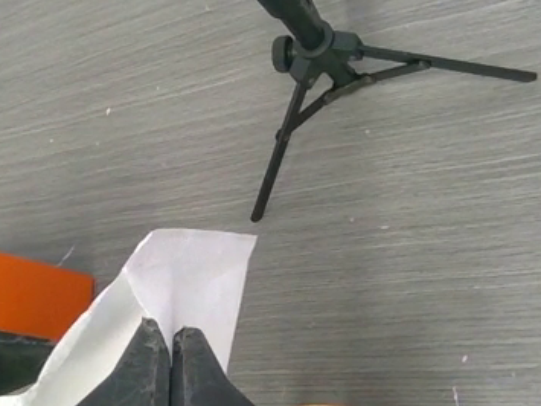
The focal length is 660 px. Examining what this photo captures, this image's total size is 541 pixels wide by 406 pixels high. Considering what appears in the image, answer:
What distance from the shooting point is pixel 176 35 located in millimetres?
523

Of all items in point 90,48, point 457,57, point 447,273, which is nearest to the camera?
point 447,273

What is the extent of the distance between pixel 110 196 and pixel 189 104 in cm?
9.5

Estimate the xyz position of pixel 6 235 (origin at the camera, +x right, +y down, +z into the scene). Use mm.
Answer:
(-230, 28, 551)

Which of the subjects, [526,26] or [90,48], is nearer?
[526,26]

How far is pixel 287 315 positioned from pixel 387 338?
0.219ft

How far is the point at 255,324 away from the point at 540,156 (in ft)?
0.65

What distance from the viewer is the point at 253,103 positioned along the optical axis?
48.2 centimetres

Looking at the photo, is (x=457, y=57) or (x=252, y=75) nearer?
(x=457, y=57)

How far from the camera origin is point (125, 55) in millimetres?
540

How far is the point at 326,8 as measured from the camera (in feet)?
1.56

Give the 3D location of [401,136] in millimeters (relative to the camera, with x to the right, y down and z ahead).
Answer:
(80, -41, 433)

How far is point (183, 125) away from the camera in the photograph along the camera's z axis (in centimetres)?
50.1

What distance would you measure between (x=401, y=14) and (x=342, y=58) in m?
0.08

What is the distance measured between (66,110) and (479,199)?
33.9 cm

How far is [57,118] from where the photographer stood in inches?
21.91

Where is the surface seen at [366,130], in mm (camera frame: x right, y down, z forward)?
(60, -46, 443)

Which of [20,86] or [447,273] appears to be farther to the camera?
[20,86]

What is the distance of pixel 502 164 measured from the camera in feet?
1.33

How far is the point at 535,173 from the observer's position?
397 mm

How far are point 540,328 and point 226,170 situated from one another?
226 mm

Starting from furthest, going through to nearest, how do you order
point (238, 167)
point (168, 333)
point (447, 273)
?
1. point (238, 167)
2. point (447, 273)
3. point (168, 333)

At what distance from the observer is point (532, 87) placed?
16.08 inches
